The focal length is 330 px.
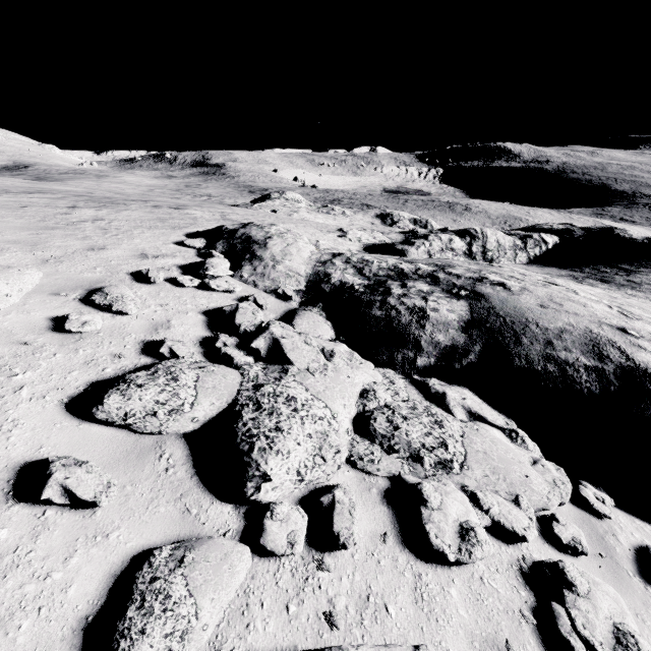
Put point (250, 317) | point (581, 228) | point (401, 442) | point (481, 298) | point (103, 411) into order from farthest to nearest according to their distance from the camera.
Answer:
point (581, 228), point (481, 298), point (250, 317), point (401, 442), point (103, 411)

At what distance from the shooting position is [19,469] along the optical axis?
3.09 meters

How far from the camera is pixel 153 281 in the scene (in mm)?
7078

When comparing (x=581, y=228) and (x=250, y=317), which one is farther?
(x=581, y=228)

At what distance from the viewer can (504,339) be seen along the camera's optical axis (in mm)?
6809

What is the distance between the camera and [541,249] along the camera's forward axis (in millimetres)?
20391

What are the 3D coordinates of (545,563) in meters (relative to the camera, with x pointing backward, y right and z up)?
(-3.85, 2.60, -2.81)

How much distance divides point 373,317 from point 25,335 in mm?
6082

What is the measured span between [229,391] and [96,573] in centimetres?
222

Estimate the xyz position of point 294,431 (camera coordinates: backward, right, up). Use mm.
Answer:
(-3975, -379, -1298)

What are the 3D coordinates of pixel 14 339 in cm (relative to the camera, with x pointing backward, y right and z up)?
(-457, -436, -19)

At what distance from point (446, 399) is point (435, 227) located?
3220 cm

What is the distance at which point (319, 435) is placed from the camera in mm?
4207

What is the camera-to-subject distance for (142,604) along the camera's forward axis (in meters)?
2.39

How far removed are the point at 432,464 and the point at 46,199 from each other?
16.4m

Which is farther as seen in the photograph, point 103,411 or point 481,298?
point 481,298

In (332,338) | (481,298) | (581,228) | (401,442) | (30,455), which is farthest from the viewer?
(581,228)

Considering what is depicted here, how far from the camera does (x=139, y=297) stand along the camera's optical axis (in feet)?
21.5

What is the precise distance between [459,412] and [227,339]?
428 centimetres

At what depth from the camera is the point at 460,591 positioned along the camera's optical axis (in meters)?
3.33

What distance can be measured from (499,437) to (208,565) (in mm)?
4841

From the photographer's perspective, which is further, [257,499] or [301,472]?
[301,472]

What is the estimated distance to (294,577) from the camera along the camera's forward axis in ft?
9.78
